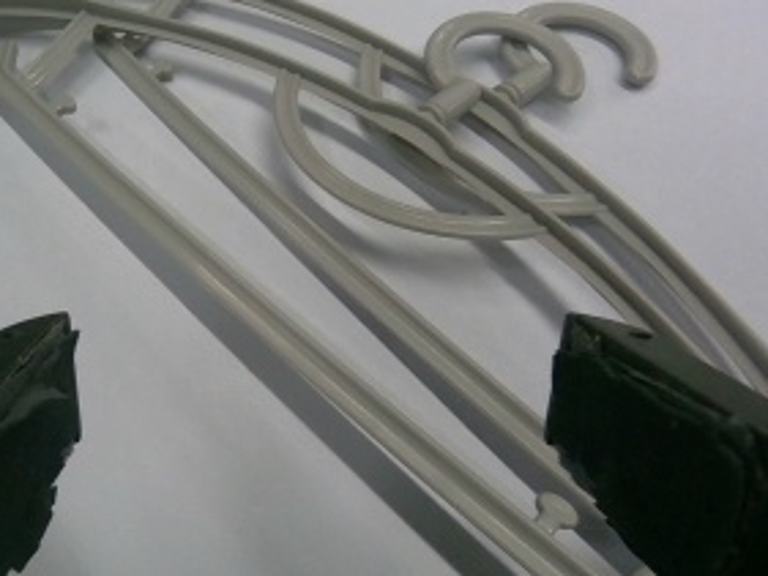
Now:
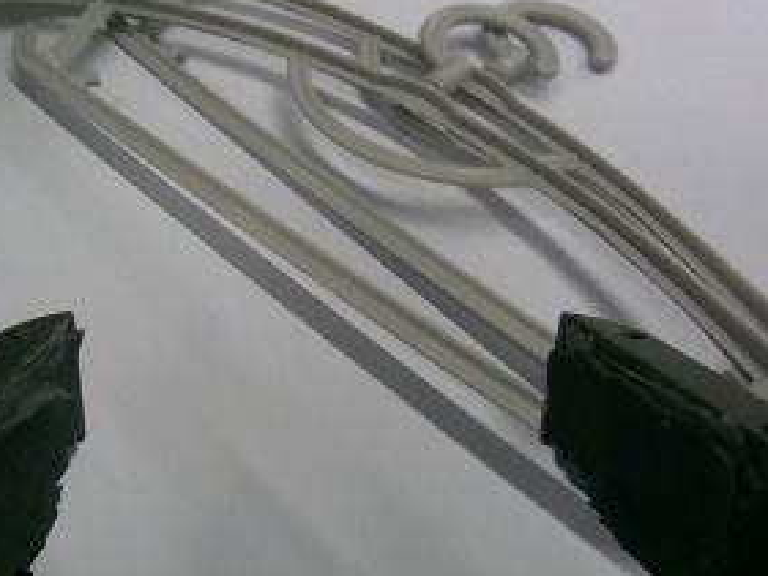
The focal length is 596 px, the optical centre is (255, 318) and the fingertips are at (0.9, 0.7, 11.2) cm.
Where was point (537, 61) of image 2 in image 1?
[558, 81]
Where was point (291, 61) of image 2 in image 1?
[279, 84]
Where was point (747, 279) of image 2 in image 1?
[767, 347]
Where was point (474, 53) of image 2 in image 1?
[489, 66]
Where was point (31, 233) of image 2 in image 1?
out of view
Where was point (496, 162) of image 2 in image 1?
[496, 208]
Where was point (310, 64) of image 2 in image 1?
[301, 86]
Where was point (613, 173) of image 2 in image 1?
[633, 219]
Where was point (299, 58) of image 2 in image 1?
[288, 81]
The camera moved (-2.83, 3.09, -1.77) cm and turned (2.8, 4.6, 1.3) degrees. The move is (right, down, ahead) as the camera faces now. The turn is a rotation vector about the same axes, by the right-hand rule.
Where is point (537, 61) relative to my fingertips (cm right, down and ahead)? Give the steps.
In image 1: (558, 81)
Lens distortion: small
Without the rotation = (558, 81) rotated by (-2.8, -4.6, -1.3) degrees = (491, 116)
Parallax in y = 116 − 61 = 55 px
Pixels from centre = 116 − 318 = -202 px
Depth = (focal length × move down − pixels from centre × move ahead) / parallax = (596 × 3.09 − (-202) × (-1.77)) / 55 = (1841.64 − 357.54) / 55 = 1484.1 / 55 = 27.0 cm
Right of the camera = (x − centre x) × depth / focal length = (537 − 255) × 27.0 / 596 = 12.8 cm
Down from the camera = (y − centre y) × depth / focal length = (61 − 318) × 27.0 / 596 = -11.6 cm
Offset = (right, down, depth) − fingertips = (12.8, -11.6, 27.0) − (0.9, 0.7, 11.2) = (11.9, -12.3, 15.8) cm
Between the fingers? no
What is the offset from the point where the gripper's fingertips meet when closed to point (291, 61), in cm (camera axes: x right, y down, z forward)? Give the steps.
In image 1: (279, 84)
Lens distortion: small
Without the rotation = (279, 84) rotated by (-2.8, -4.6, -1.3) degrees = (226, 117)
Parallax in x = 226 − 291 = -65 px
Pixels from centre = 226 − 255 = -29 px
Depth = (focal length × move right − pixels from centre × move ahead) / parallax = (596 × (-2.83) − (-29) × (-1.77)) / (-65) = (-1686.68 − 51.33) / (-65) = -1738.01 / (-65) = 26.7 cm
Right of the camera = (x − centre x) × depth / focal length = (291 − 255) × 26.7 / 596 = 1.6 cm
Down from the camera = (y − centre y) × depth / focal length = (61 − 318) × 26.7 / 596 = -11.5 cm
Offset = (right, down, depth) − fingertips = (1.6, -11.5, 26.7) − (0.9, 0.7, 11.2) = (0.7, -12.2, 15.5) cm
Between the fingers? no
